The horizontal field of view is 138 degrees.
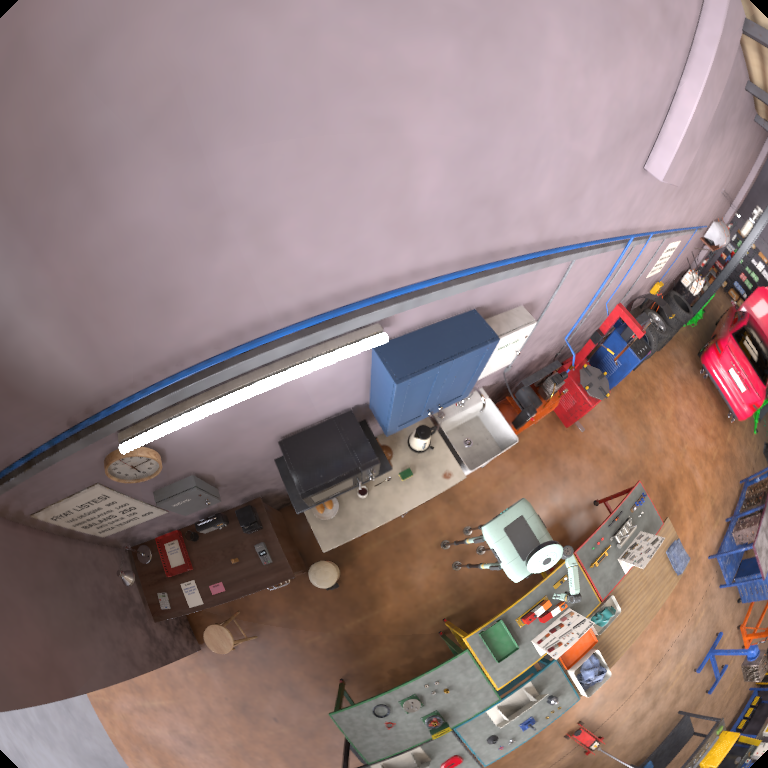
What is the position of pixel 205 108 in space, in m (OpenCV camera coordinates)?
(-0.359, -0.555, 0.400)

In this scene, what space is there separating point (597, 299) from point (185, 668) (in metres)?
5.690

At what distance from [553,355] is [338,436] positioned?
288.5 centimetres

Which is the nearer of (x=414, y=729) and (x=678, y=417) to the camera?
(x=414, y=729)

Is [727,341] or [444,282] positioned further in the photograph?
[727,341]

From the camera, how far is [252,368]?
1.085 metres

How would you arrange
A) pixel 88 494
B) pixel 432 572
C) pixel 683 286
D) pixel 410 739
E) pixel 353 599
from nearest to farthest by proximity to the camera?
pixel 88 494
pixel 410 739
pixel 353 599
pixel 432 572
pixel 683 286

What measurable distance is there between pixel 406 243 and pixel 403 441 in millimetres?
1723

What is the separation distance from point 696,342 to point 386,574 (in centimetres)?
807.1

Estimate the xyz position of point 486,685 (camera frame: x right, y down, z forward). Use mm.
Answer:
(764, 2246, 1536)

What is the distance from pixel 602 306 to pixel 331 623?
4.335 m

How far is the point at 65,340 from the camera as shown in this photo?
0.579 m

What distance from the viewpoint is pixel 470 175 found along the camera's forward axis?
87.2 cm

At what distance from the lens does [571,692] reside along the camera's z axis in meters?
1.411

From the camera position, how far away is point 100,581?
1.390 metres

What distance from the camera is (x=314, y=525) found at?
2.090 meters

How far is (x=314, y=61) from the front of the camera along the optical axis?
414 mm

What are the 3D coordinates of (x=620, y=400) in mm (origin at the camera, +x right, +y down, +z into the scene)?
(3542, 247, 3876)

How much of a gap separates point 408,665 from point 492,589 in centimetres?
113.3

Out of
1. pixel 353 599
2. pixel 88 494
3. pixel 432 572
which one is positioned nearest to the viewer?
pixel 88 494

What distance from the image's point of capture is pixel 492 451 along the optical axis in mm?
2828

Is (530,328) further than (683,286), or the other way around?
(683,286)

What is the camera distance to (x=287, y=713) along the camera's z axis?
1.807 m
